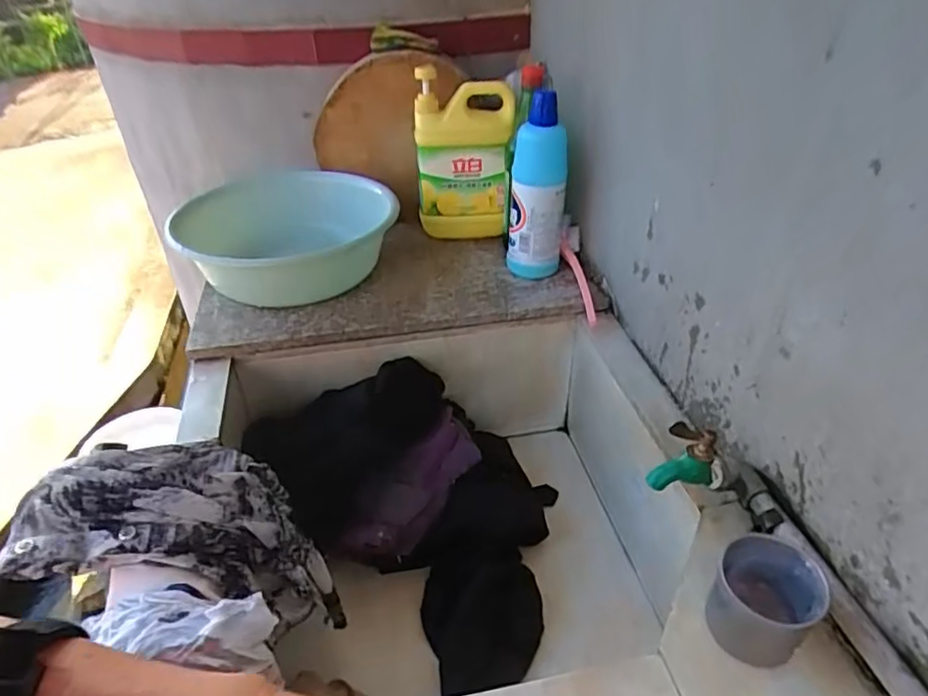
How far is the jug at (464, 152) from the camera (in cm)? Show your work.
Edges: (433, 65), (433, 237)
Real size ≈ 25.2 cm
Size in the image = 237 - 65 = 172 px
Focal length ≈ 620 px
Distance from the camera = focal length × real size / size in the image = 620 × 25.2 / 172 = 90.8 cm
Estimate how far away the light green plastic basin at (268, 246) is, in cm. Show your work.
Edges: (165, 222), (395, 222)
Real size ≈ 32.4 cm
Size in the image = 395 - 165 = 230 px
Distance from the camera = focal length × real size / size in the image = 620 × 32.4 / 230 = 87.3 cm
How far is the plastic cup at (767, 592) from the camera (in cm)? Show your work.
Edges: (765, 534), (765, 667)
Real size ≈ 9.7 cm
Size in the image = 667 - 534 = 133 px
Distance from the camera = focal length × real size / size in the image = 620 × 9.7 / 133 = 45.2 cm
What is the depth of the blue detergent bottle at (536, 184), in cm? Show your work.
Edges: (544, 88), (533, 279)
Real size ≈ 25.3 cm
Size in the image = √((544 - 533)² + (279 - 88)²) = 191 px
Distance from the camera = focal length × real size / size in the image = 620 × 25.3 / 191 = 82.1 cm
